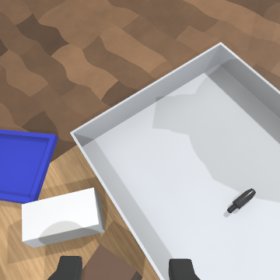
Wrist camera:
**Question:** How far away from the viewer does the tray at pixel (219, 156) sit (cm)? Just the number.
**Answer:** 41.2

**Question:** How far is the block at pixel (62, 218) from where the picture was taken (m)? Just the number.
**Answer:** 0.368

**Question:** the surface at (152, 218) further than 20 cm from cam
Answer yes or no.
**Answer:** Yes

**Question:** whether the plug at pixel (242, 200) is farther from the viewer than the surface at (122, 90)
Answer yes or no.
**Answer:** No

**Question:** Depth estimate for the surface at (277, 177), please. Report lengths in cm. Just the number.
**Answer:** 39.0

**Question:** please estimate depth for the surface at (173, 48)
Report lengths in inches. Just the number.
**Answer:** 20.2

